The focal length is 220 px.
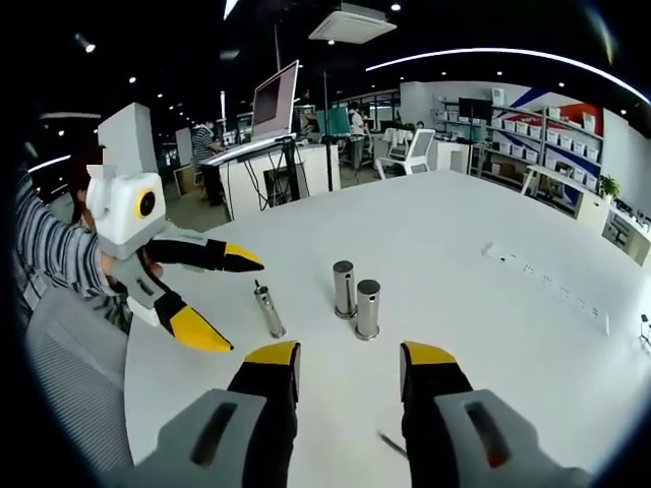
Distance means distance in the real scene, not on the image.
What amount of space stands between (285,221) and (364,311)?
1.095 feet

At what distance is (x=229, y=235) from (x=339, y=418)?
41.2cm

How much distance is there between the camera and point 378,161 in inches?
80.66

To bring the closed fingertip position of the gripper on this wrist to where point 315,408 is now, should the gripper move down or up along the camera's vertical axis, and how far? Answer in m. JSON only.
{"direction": "down", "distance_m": 0.071}

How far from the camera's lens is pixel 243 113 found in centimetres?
393.0

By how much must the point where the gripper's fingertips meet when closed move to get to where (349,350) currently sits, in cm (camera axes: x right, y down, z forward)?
(0.6, 3.7, 6.8)

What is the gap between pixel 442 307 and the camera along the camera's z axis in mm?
227

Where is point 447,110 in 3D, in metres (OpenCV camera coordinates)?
(2.933, -3.764, 4.393)

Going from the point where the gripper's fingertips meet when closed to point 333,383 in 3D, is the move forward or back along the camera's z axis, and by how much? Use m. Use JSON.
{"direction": "forward", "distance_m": 0.037}

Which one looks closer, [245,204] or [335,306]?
[335,306]

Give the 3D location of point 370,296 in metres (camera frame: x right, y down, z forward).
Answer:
(0.026, 0.039, 0.171)

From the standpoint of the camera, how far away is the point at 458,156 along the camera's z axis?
311.1cm

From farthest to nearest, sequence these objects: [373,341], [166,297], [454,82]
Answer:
[454,82]
[373,341]
[166,297]

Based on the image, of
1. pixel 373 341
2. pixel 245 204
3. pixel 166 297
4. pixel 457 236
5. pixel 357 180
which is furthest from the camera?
pixel 357 180

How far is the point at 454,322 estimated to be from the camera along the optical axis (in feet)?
0.673

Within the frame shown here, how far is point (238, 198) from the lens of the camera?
1.874 m

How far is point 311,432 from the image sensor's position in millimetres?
123

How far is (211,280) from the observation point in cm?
29.6

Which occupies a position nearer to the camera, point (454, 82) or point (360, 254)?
point (360, 254)

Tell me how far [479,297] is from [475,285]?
0.024 m

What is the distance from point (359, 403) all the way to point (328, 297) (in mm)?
137

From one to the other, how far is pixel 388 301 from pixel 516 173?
207.45 inches

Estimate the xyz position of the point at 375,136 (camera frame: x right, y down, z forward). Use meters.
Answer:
(0.767, -2.323, 3.978)

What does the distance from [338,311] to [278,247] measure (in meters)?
0.186

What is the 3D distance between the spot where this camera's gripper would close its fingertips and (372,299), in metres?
0.058

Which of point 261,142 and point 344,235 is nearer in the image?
point 344,235

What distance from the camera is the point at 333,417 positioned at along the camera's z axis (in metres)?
0.135
